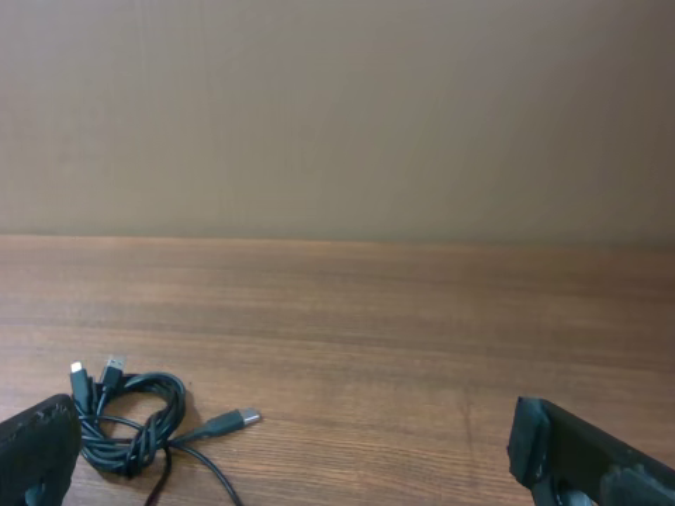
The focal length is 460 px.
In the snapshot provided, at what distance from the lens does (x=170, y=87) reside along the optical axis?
582mm

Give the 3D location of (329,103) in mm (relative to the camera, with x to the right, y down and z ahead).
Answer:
(-11, -190, 578)

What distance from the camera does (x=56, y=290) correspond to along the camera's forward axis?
1.706ft

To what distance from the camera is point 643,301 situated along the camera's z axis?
1.620ft

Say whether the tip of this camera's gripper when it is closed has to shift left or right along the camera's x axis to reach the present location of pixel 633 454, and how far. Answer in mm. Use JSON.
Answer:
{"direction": "right", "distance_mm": 53}

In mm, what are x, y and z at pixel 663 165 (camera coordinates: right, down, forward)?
(396, -107, 585)

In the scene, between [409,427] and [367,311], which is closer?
[409,427]

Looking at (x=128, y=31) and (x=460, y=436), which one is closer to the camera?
(x=460, y=436)

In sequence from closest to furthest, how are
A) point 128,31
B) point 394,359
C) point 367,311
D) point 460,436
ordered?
1. point 460,436
2. point 394,359
3. point 367,311
4. point 128,31

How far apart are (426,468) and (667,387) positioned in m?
0.217

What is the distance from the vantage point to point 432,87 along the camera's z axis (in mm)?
563

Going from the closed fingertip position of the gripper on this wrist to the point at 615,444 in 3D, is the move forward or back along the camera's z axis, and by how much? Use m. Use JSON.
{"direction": "back", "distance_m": 0.019}

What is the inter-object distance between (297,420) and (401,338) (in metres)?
0.139

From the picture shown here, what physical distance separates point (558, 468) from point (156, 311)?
45.9 centimetres

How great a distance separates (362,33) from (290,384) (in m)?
0.410

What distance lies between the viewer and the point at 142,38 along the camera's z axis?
55.7 centimetres

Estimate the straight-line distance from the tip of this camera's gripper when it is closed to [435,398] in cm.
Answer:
29.3

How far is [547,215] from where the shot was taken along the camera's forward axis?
0.623 m

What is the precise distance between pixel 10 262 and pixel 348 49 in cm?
52.9

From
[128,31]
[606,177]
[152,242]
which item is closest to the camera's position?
[128,31]

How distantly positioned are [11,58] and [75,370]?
0.489 metres

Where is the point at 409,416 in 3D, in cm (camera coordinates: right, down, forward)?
(5.3, 12.3, 34.6)

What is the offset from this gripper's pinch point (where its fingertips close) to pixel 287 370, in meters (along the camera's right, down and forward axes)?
(-0.036, 0.067, 0.299)

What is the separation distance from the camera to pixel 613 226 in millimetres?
623

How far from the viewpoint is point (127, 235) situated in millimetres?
678

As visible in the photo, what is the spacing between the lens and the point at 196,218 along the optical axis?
2.165 ft

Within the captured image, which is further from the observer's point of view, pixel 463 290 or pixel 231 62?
pixel 231 62
